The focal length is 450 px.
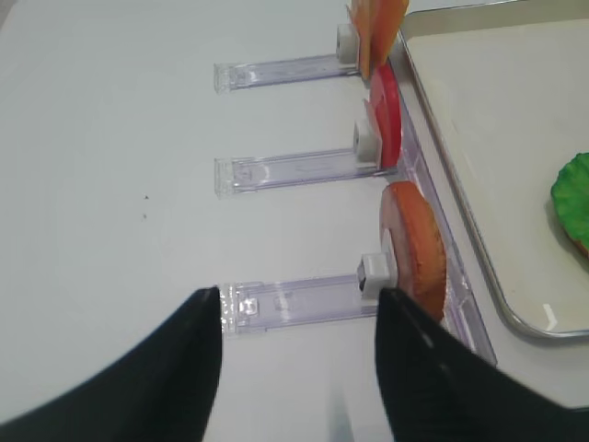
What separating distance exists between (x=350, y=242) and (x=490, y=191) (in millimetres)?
128

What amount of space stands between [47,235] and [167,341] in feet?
1.141

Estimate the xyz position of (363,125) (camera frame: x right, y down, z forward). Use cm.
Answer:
(5.6, -6.2, 37.1)

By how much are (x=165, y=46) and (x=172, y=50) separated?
0.013 metres

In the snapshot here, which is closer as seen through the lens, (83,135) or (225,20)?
(83,135)

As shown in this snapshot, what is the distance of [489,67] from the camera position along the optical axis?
464 millimetres

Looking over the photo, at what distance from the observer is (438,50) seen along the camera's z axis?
48.7cm

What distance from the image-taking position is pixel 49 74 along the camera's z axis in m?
0.510

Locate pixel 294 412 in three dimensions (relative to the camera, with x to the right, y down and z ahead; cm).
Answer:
(-0.1, 13.5, 29.0)

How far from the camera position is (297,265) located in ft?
1.151

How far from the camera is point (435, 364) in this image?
0.080 m

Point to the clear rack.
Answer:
(295, 302)

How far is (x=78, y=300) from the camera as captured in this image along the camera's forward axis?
0.345 meters

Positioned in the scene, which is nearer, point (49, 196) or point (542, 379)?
point (542, 379)

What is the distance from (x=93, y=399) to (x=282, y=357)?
0.836 ft

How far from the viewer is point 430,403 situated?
0.078 meters

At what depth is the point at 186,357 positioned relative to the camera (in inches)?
3.46

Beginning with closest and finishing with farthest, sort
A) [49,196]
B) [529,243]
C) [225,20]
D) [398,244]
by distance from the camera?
[398,244] < [529,243] < [49,196] < [225,20]
